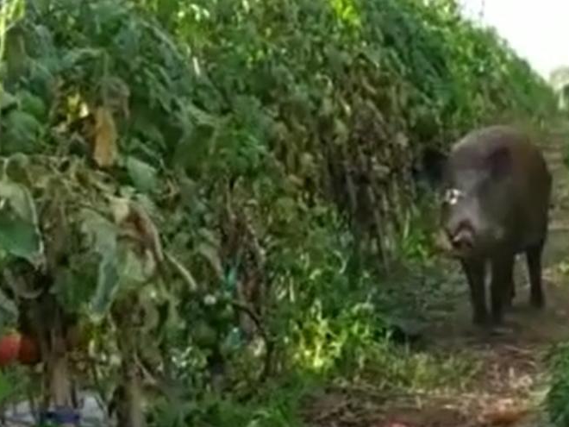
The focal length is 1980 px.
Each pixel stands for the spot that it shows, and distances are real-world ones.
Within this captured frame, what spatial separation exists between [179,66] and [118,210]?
1.29m

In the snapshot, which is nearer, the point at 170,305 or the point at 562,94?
the point at 170,305

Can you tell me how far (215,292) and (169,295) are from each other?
134 centimetres

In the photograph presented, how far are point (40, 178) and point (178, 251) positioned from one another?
111 centimetres

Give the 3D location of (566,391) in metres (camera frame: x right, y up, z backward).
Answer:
(0.73, -0.46, -5.15)

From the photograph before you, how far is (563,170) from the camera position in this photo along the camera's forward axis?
43.1 ft

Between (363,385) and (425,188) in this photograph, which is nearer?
(363,385)

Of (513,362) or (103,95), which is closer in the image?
(103,95)

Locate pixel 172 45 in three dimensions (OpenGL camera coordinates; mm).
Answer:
(-265, 398, -4692)

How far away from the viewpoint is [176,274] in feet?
12.5

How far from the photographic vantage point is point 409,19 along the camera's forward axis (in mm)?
9501

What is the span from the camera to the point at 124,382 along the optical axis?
402 centimetres

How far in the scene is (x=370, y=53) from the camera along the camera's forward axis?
8185mm

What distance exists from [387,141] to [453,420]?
205 cm

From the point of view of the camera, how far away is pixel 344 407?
633 cm

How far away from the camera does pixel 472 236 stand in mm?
8410

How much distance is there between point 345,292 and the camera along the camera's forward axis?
296 inches

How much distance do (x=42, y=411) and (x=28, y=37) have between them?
29.0 inches

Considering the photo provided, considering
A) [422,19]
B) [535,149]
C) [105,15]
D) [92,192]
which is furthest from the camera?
[422,19]

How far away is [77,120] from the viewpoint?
421cm

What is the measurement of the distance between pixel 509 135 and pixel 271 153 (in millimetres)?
2415

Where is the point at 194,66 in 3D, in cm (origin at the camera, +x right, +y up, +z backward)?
(-24, 39, -524)

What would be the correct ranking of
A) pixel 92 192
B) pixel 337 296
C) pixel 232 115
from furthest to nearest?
pixel 337 296
pixel 232 115
pixel 92 192
